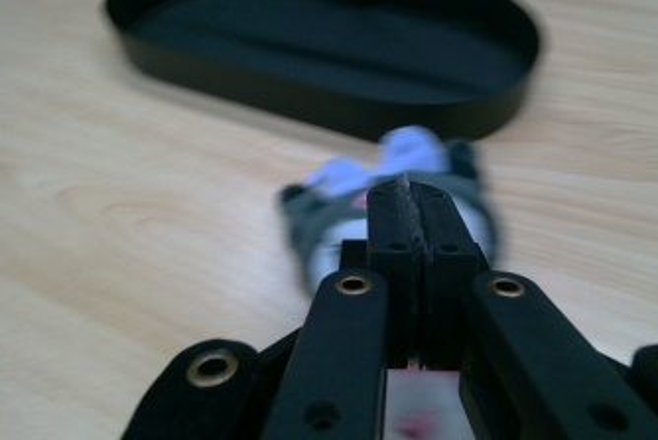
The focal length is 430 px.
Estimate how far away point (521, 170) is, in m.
0.23
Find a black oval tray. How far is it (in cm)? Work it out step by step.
Pixel: (365, 50)
Edge pixels: (127, 53), (536, 53)
Span in pixels = 536 - 127 = 409 px
True span ≈ 26.3 cm
Distance = focal length * true span / span in pixels = 430 * 26.3 / 409 = 27.7 cm
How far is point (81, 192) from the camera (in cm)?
22.3
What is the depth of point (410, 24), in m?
0.33
